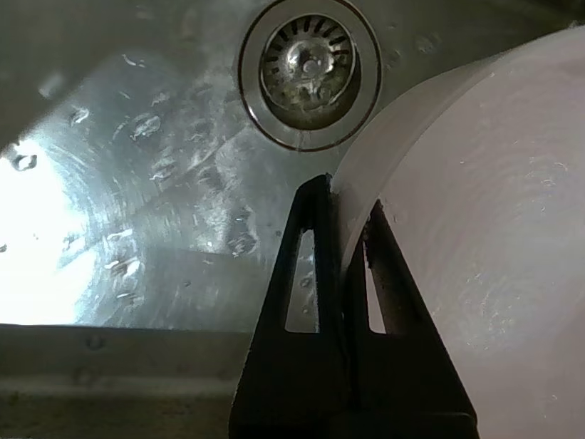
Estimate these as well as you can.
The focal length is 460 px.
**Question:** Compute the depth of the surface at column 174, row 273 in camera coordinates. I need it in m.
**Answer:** 0.362 m

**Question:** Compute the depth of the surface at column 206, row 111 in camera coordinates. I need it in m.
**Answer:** 0.340 m

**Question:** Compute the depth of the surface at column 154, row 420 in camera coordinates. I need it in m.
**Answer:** 0.347 m

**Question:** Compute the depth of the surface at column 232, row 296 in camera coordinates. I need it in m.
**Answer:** 0.382 m

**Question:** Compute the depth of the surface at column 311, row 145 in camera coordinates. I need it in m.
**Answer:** 0.373 m

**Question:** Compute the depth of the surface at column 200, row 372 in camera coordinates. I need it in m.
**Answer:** 0.383 m

